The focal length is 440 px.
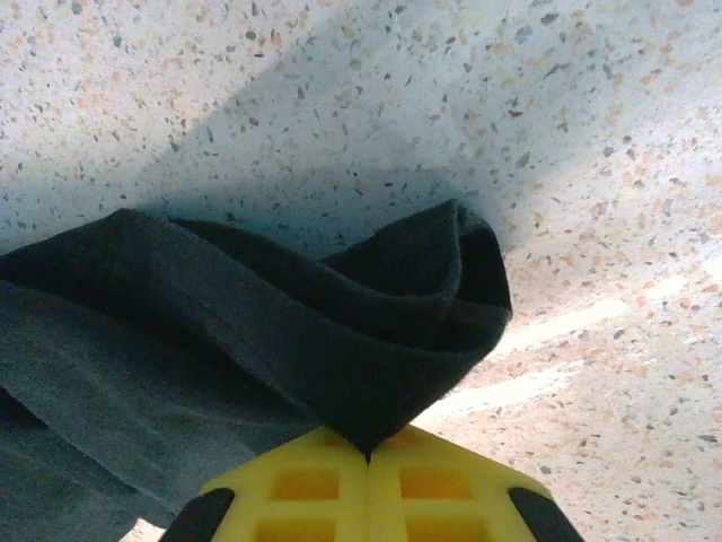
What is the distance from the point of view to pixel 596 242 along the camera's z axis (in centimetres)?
12.2

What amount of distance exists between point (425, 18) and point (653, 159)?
68 millimetres

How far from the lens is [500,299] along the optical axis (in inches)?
4.84

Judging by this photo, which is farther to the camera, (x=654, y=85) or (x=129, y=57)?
(x=129, y=57)

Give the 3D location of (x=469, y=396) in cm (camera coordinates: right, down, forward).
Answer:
(3.8, 4.3, 15.5)

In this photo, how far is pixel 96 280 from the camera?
16.6 centimetres

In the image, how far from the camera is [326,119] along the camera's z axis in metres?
0.133

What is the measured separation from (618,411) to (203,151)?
0.161 m

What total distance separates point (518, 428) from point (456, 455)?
0.307 ft

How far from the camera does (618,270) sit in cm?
12.3

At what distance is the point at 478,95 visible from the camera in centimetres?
11.7

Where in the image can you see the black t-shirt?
(282, 328)

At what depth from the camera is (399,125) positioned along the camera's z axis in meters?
0.127

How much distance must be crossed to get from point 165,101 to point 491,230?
0.115 m

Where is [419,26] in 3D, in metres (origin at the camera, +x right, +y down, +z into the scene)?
(0.015, -0.066, 0.115)

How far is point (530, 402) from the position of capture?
148mm

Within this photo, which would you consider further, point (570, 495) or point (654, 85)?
point (570, 495)

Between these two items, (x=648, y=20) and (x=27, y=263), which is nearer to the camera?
(x=648, y=20)
